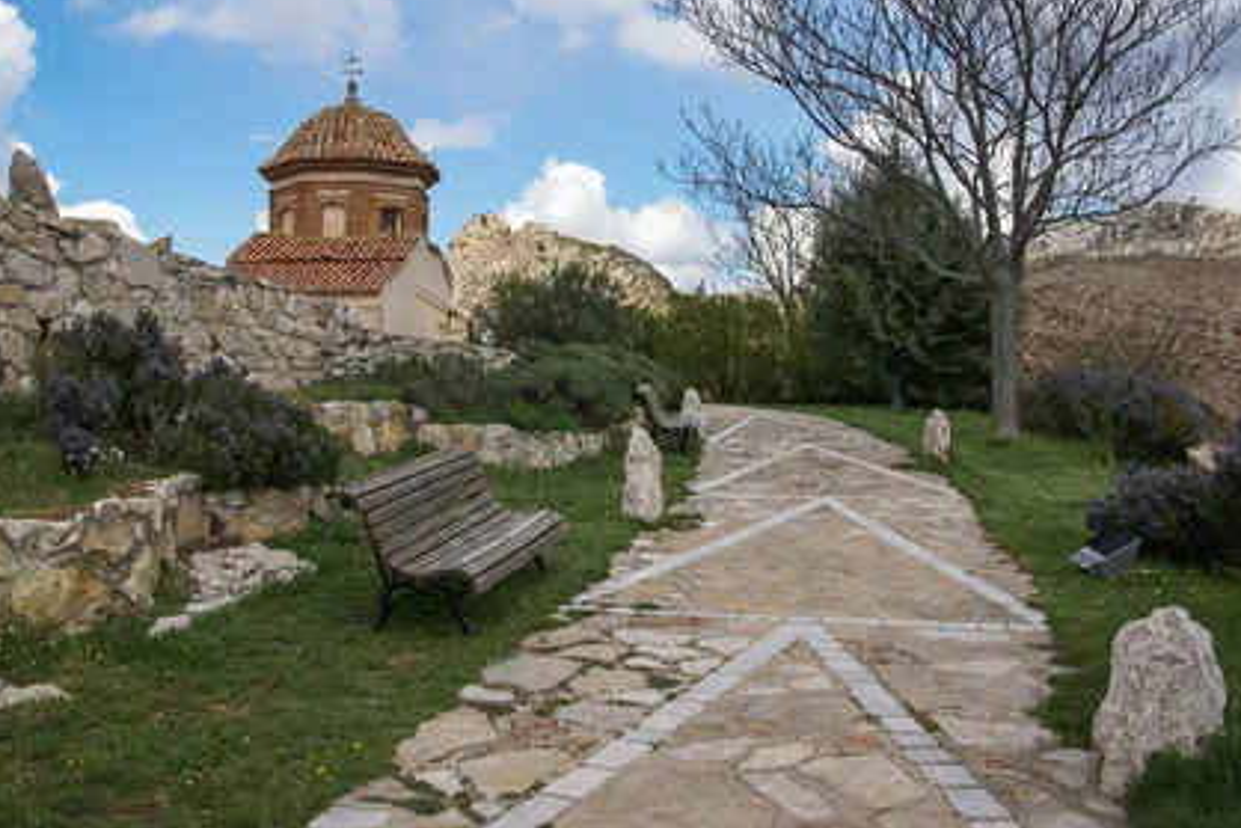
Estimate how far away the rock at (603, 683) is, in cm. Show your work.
Edge pixels: (569, 684), (647, 683)
Real size ~ 36.7 cm
Size in the image = sqrt((647 - 569)**2 + (684 - 683)**2) = 78 px
Focal length ~ 1140 px
Distance = focal length * real size / size in the image = 1140 * 36.7 / 78 = 536.4 cm
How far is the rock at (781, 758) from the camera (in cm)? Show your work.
Edge pixels: (743, 762), (814, 752)
Real size ~ 27.5 cm
Size in the image = sqrt((814 - 743)**2 + (762 - 752)**2) = 72 px
Distance = focal length * real size / size in the image = 1140 * 27.5 / 72 = 435.4 cm
